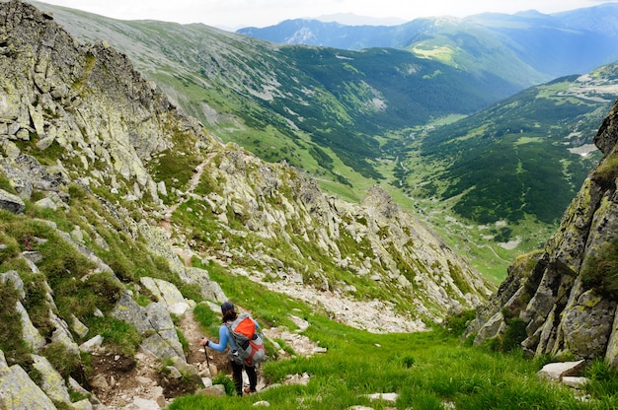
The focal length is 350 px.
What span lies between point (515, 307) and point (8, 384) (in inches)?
793

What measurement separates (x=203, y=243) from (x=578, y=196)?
113 ft

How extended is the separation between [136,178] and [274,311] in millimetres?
31092

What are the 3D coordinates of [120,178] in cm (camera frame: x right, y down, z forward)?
(-2403, -334, 4469)

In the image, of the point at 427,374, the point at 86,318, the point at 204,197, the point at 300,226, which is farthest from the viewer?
the point at 300,226

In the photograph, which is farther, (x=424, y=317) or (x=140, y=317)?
(x=424, y=317)

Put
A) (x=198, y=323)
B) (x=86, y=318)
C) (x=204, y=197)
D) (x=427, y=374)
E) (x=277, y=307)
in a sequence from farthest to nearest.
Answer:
1. (x=204, y=197)
2. (x=277, y=307)
3. (x=198, y=323)
4. (x=86, y=318)
5. (x=427, y=374)

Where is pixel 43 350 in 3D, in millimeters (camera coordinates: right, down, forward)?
(-8250, 4532, 10883)

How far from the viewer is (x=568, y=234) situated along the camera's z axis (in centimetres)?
1558

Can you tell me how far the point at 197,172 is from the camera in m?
59.8

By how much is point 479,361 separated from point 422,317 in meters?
48.2

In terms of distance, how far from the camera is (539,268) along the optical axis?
17.6 m

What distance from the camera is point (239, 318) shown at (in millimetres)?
11594

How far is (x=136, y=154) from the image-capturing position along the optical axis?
184 feet

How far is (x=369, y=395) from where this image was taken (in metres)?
9.92

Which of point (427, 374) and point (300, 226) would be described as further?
point (300, 226)

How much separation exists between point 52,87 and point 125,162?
13004mm

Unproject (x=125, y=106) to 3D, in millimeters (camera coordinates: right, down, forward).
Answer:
(-31407, -16847, 59969)

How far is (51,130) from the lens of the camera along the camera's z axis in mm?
39312

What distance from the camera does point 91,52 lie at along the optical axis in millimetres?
56969

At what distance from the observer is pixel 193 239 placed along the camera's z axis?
39594 millimetres

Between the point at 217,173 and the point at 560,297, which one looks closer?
the point at 560,297

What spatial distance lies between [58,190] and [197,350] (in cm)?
1462
